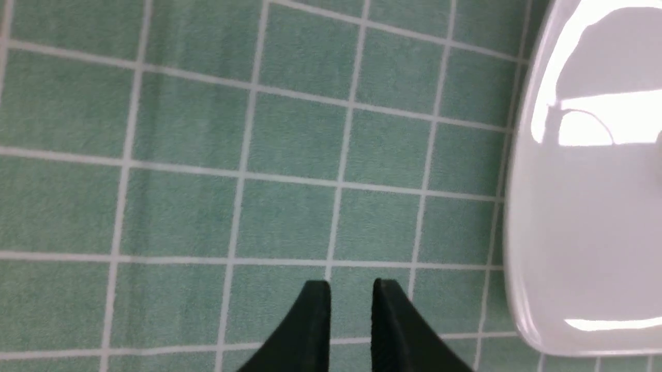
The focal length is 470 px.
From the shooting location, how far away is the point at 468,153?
261 millimetres

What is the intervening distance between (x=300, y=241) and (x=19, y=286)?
0.119 meters

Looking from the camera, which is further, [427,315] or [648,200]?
[648,200]

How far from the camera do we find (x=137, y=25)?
7.79 inches

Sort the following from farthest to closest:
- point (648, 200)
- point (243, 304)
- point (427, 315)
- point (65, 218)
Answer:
point (648, 200) → point (427, 315) → point (243, 304) → point (65, 218)

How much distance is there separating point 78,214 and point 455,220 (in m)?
0.186

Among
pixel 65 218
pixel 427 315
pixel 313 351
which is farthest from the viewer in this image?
pixel 427 315

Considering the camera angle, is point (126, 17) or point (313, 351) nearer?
point (313, 351)

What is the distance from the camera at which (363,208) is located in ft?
0.789

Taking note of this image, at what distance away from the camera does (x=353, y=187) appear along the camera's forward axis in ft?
0.779

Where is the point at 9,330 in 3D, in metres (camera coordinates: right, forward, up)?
(-0.131, 0.189, -0.056)

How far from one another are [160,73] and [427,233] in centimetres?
15.5

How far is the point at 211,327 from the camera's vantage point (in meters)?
0.217

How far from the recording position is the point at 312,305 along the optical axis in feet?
0.323

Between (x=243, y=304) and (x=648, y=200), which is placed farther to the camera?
(x=648, y=200)

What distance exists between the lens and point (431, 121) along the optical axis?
251mm

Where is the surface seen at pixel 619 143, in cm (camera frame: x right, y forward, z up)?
(17.1, 28.1, 2.9)

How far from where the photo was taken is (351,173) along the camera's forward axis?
0.237 metres

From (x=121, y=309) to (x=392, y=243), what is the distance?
13.3 centimetres

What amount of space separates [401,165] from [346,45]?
6.7 centimetres

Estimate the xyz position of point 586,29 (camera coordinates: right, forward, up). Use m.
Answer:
(0.142, 0.264, 0.091)

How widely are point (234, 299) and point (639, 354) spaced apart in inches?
10.10

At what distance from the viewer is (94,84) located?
0.635ft
